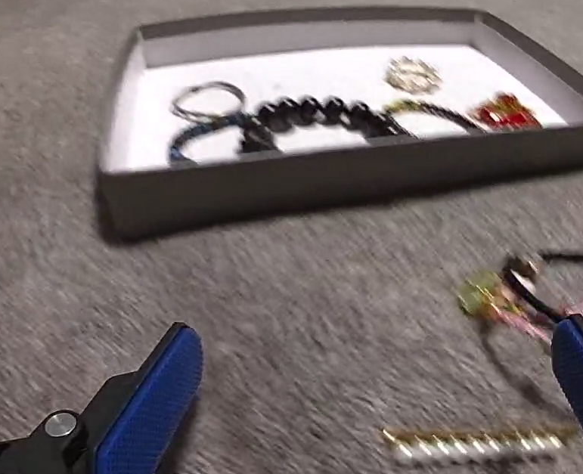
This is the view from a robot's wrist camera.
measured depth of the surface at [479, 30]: 356 mm.
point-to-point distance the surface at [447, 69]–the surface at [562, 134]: 145 mm.
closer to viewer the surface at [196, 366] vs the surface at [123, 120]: The surface at [196, 366].
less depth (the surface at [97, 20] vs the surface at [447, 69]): The surface at [447, 69].
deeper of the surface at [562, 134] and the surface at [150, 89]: The surface at [150, 89].
